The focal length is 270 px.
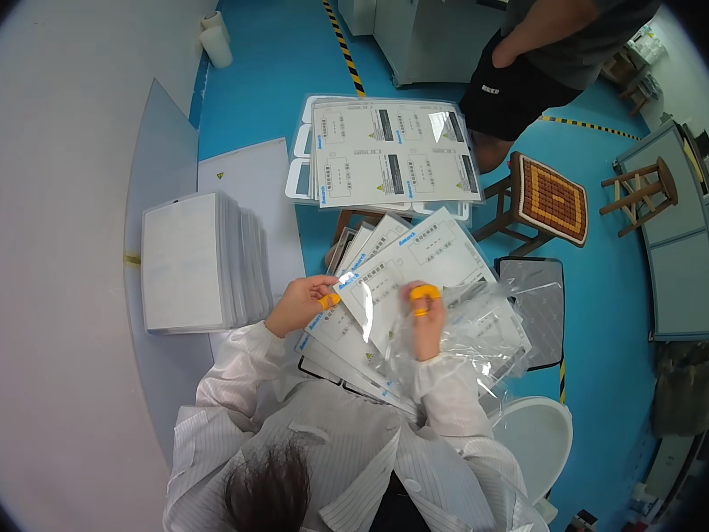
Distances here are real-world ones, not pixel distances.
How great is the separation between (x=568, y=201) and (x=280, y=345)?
0.967 metres

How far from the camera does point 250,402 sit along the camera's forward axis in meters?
0.365

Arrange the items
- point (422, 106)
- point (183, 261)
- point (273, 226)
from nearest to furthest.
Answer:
1. point (422, 106)
2. point (183, 261)
3. point (273, 226)

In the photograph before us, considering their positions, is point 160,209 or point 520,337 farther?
point 160,209

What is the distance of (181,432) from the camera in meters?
0.269

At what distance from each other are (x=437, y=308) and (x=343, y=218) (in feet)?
1.547

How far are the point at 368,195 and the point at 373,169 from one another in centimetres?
6.4

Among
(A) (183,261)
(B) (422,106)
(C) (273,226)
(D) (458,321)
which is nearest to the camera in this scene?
(D) (458,321)

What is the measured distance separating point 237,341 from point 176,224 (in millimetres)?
548

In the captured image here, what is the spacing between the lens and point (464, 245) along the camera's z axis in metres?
0.510

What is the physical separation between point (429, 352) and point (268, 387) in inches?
12.06

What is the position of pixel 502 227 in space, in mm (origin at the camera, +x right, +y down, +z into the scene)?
(578, -148, 939)

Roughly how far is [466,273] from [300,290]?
31.4cm

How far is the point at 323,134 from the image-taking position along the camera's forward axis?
1.888ft

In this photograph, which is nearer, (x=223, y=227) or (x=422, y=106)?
(x=422, y=106)

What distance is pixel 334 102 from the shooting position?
0.596m

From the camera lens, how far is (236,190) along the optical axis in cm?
119.3

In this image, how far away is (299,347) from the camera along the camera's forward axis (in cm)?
50.4

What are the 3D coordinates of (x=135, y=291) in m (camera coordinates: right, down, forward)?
(-0.689, 0.082, 0.648)

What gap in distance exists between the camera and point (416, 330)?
1.346 feet

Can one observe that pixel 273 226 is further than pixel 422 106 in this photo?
Yes

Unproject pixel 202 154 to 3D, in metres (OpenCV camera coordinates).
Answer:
(-0.861, -0.644, 1.285)

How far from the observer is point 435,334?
0.407 meters
